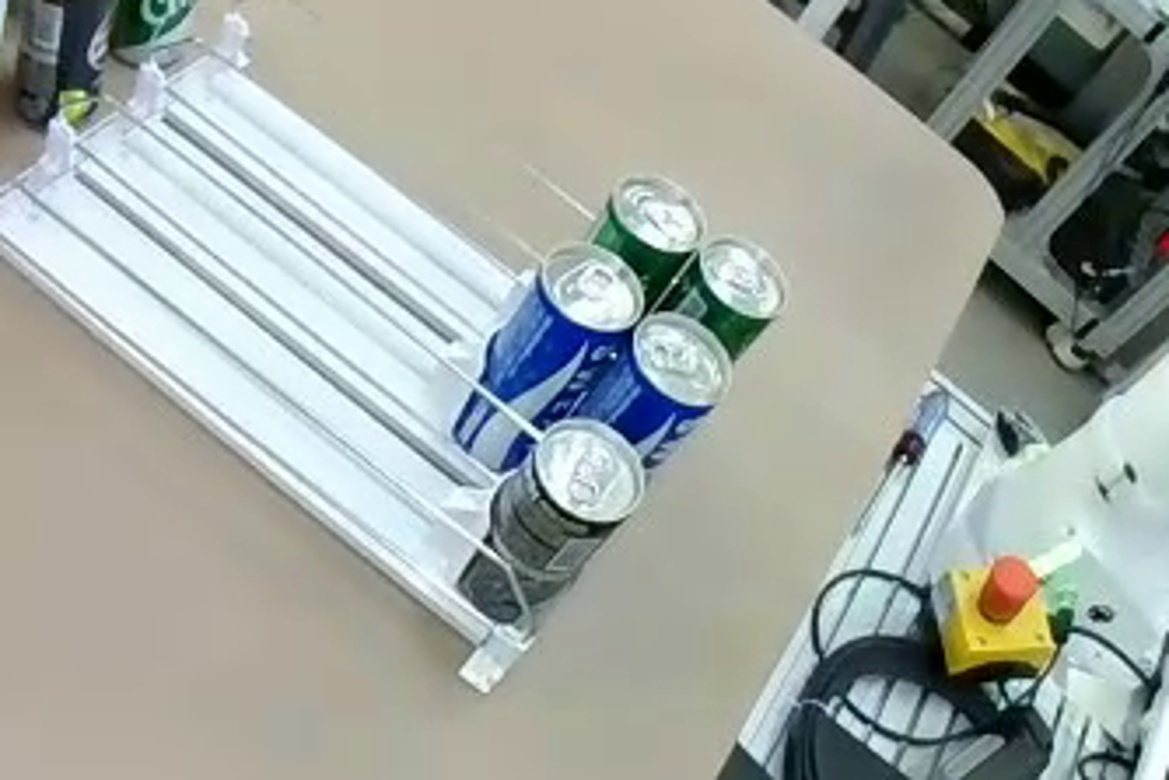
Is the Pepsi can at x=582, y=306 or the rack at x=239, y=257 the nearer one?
The Pepsi can, by the look of it.
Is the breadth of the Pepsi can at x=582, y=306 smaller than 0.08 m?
Yes.
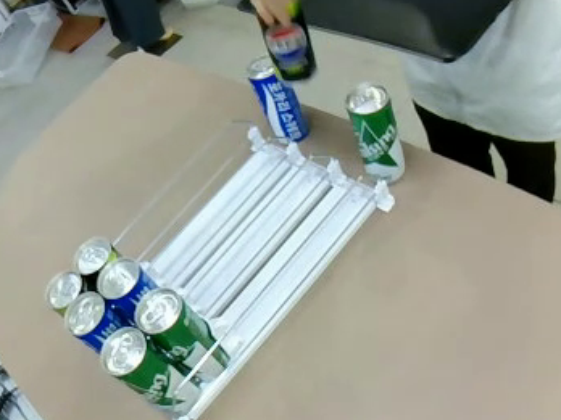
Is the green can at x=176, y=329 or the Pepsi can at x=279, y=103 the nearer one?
The green can, by the look of it.
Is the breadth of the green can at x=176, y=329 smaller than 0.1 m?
Yes.
